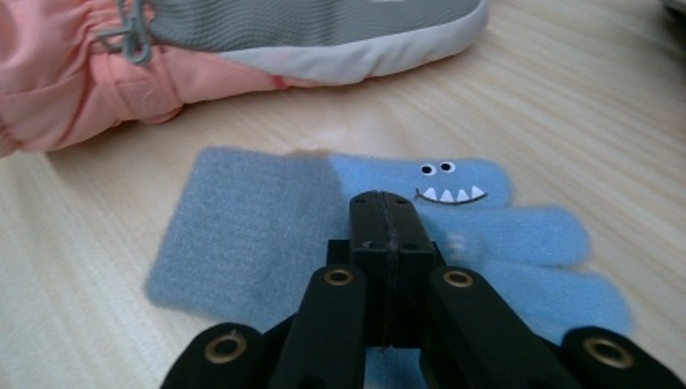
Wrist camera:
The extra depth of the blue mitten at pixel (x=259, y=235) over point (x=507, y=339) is 4.5 cm.
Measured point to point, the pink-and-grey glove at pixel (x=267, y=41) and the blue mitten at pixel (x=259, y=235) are 7.1 cm apart.
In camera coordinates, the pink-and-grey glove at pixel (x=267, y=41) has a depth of 12.4 cm.
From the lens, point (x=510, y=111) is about 13.9 cm away.
